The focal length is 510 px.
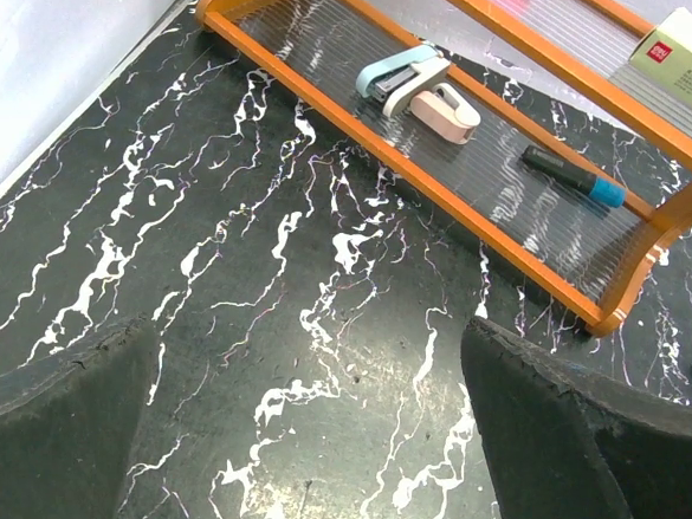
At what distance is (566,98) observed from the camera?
0.651 metres

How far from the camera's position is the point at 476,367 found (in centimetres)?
13.8

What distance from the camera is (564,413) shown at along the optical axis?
3.56 inches

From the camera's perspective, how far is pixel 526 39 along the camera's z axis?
38.3 cm

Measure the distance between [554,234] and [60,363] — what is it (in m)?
0.491

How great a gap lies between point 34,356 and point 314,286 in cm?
20.1

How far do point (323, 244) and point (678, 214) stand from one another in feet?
1.039

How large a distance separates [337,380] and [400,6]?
1.546 ft

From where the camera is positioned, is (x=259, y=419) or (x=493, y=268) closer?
(x=259, y=419)

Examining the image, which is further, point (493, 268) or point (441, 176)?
point (441, 176)

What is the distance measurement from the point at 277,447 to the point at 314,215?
0.645 ft

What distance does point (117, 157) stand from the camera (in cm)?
41.6

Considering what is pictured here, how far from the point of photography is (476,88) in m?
0.524

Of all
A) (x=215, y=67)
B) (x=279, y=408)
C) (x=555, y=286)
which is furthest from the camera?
(x=215, y=67)

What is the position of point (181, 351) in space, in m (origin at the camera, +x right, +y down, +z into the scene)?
(-0.114, 0.064, 0.348)

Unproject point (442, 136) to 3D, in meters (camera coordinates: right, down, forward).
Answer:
(0.096, -0.123, 0.519)

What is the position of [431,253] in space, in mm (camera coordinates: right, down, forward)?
(75, -5, 458)

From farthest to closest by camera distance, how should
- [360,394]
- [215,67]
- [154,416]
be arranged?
[215,67] > [360,394] > [154,416]

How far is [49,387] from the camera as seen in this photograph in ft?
0.289

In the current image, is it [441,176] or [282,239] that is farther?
[441,176]

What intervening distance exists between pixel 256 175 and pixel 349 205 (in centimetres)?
8.7

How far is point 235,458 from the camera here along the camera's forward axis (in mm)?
322

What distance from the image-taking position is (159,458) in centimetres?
30.9
